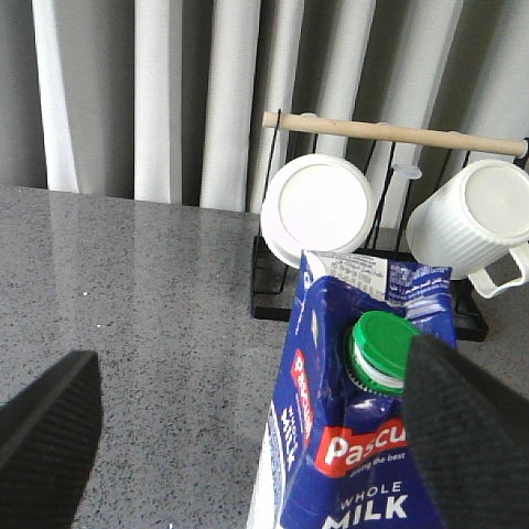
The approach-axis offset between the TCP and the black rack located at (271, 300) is thirty-seven centimetres.
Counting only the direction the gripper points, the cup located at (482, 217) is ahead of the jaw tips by thirty centimetres.
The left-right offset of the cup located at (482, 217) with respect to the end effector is seventeen centimetres to the right.
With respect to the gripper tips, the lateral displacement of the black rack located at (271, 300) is one centimetre to the right.
